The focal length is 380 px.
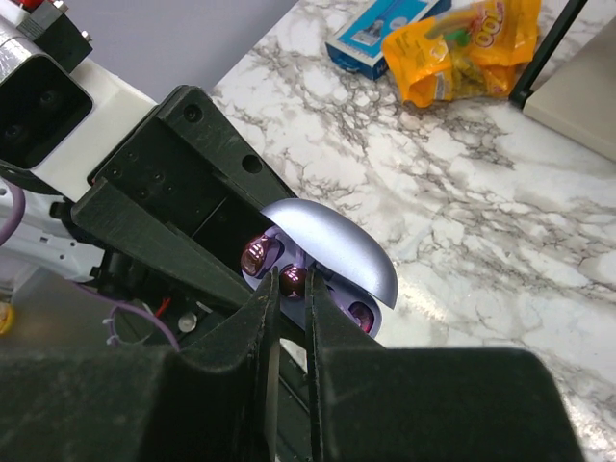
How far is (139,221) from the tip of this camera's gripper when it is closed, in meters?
0.070

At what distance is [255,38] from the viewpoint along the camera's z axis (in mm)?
766

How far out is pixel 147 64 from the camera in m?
0.675

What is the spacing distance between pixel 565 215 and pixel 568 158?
7.9 cm

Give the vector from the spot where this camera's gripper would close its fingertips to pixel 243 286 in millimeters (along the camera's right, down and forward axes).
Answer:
(-22, 3, 10)

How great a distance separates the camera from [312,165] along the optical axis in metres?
0.598

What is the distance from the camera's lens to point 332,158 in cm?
59.1

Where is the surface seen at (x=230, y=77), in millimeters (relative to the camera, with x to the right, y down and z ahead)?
(-158, -307, 743)

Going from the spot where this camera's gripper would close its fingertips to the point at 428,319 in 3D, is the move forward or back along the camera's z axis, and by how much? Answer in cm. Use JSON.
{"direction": "forward", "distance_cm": 30.7}

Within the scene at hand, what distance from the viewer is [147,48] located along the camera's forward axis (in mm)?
660

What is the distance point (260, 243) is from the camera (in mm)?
147

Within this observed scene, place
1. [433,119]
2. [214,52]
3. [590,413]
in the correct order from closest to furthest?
[590,413]
[433,119]
[214,52]

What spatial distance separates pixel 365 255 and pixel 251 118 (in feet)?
1.974

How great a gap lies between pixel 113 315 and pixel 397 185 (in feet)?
1.612

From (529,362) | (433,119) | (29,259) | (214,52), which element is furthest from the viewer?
(214,52)

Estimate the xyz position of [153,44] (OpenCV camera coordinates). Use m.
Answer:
(-0.278, -0.333, 0.662)

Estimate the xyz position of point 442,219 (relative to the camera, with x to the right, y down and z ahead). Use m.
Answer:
(0.173, -0.017, 0.497)

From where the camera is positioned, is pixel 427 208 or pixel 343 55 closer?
pixel 427 208

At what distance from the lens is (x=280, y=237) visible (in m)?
0.147

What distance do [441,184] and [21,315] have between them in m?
0.753

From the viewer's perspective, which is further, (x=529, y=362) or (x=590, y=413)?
(x=590, y=413)

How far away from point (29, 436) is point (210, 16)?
0.810 metres

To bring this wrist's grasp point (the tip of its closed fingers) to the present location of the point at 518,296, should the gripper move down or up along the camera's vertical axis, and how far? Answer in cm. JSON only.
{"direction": "down", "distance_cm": 5.4}

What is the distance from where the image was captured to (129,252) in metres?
0.155

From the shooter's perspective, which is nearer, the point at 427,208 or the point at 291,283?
the point at 291,283

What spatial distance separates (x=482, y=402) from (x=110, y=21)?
74.8 cm

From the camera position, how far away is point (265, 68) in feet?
2.359
